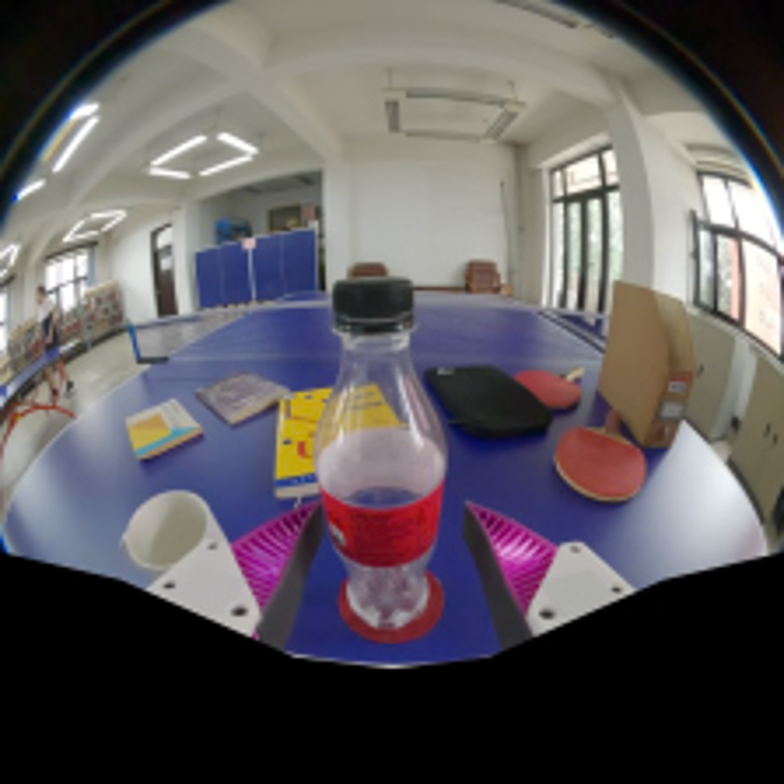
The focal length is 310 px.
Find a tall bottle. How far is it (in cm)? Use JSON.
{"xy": [379, 449], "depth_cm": 11.6}
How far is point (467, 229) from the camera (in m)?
5.324
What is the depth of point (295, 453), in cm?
39.0
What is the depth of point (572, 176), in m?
3.426
